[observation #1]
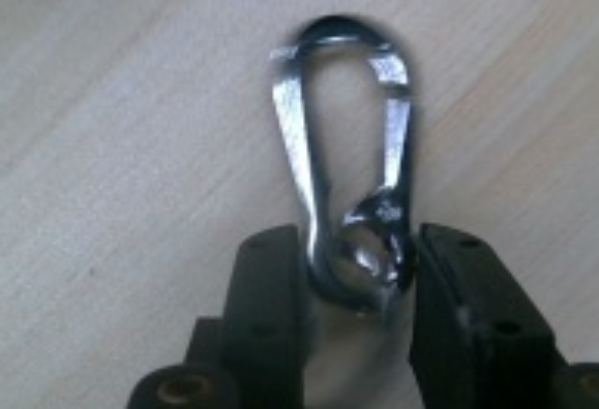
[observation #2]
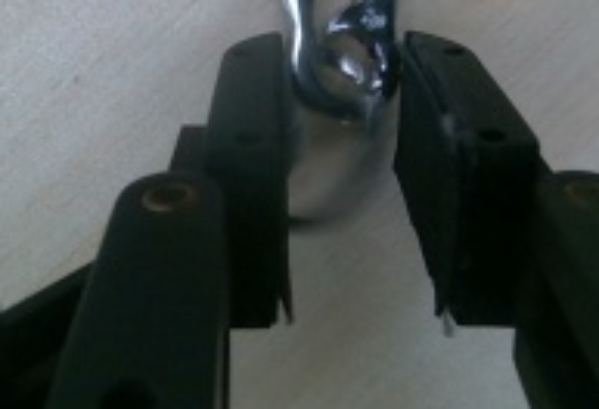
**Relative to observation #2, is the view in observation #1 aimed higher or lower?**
higher

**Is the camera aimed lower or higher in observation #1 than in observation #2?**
higher

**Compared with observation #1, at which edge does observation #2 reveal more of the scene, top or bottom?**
bottom

